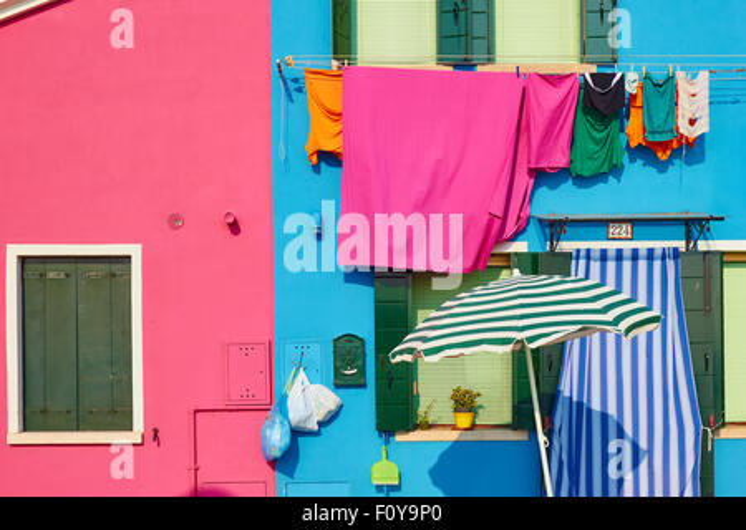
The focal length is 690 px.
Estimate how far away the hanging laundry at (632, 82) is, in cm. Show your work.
Endpoints: (632, 71), (631, 93)
True span ≈ 22.9 cm
Span in pixels = sqrt((632 - 631)^2 + (93 - 71)^2) = 22 px
Distance from the camera = focal length * true span / span in pixels = 690 * 22.9 / 22 = 718.2 cm
